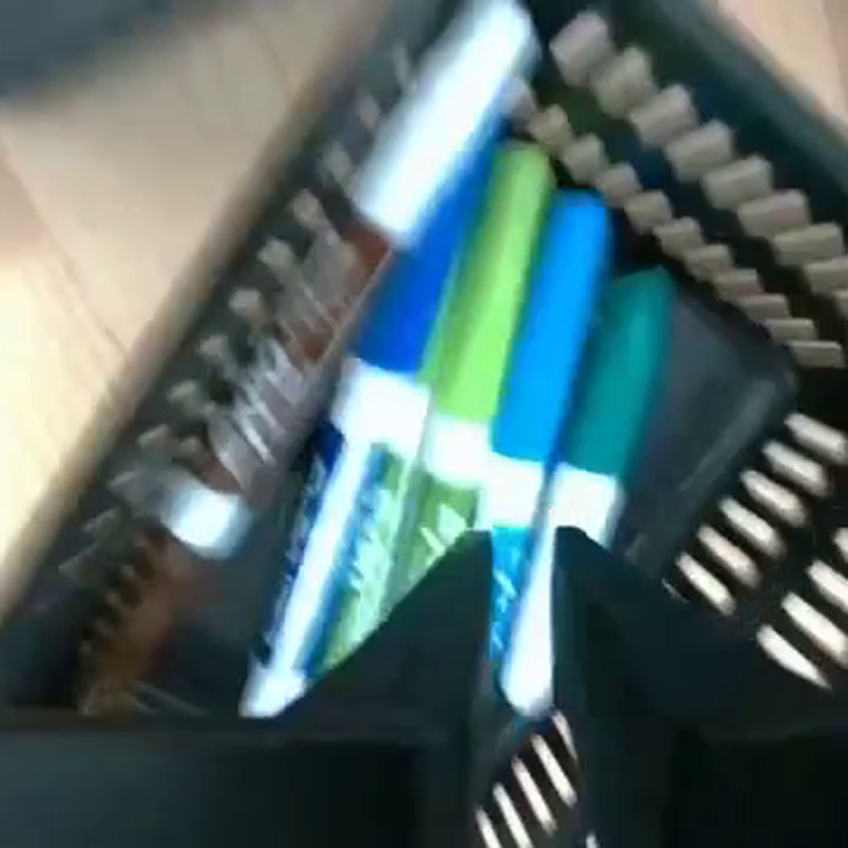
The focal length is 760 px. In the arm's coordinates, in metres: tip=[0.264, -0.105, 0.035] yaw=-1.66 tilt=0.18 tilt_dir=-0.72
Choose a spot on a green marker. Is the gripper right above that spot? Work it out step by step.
Green marker: at (422, 517)
Where the gripper would land: (489, 511)
Gap right in the picture ≈ -0.011 m
Gap up in the picture ≈ -0.001 m
Picture right, in the arm's axes = (cos(yaw), sin(yaw)) = (cos(-1.66), sin(-1.66)) = (-0.089, -0.996)
Picture up, in the arm's axes = (-sin(yaw), cos(yaw)) = (0.996, -0.089)
Move = gap right · picture right + gap up · picture up = -0.011 · (-0.089, -0.996) + (-0.001) · (0.996, -0.089) = (0.000, 0.011) m
Goal = tip + move = (0.264, -0.105) + (0.000, 0.011) = (0.264, -0.094) m
Distance to move = √(0.000² + 0.011²) = 0.011 m
Lined up (within 0.02 m)? 0.011 < 0.02, so yes
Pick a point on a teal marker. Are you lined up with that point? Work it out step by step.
Teal marker: at (615, 385)
Where the gripper would land: (489, 511)
Gap right in the picture ≈ 0.022 m
Gap up in the picture ≈ 0.020 m
Picture right, in the arm's axes = (cos(yaw), sin(yaw)) = (cos(-1.66), sin(-1.66)) = (-0.089, -0.996)
Picture up, in the arm's axes = (-sin(yaw), cos(yaw)) = (0.996, -0.089)
Move = gap right · picture right + gap up · picture up = 0.022 · (-0.089, -0.996) + 0.020 · (0.996, -0.089) = (0.018, -0.024) m
Goal = tip + move = (0.264, -0.105) + (0.018, -0.024) = (0.282, -0.129) m
Distance to move = √(0.018² + (-0.024)²) = 0.030 m
Lined up (within 0.02 m)? 0.030 ≥ 0.02, so no
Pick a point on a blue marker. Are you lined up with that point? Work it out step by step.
Blue marker: at (568, 272)
Where the gripper would land: (489, 511)
Gap right in the picture ≈ 0.014 m
Gap up in the picture ≈ 0.039 m
Picture right, in the arm's axes = (cos(yaw), sin(yaw)) = (cos(-1.66), sin(-1.66)) = (-0.089, -0.996)
Picture up, in the arm's axes = (-sin(yaw), cos(yaw)) = (0.996, -0.089)
Move = gap right · picture right + gap up · picture up = 0.014 · (-0.089, -0.996) + 0.039 · (0.996, -0.089) = (0.038, -0.017) m
Goal = tip + move = (0.264, -0.105) + (0.038, -0.017) = (0.302, -0.122) m
Distance to move = √(0.038² + (-0.017)²) = 0.042 m
Lined up (within 0.02 m)? 0.042 ≥ 0.02, so no
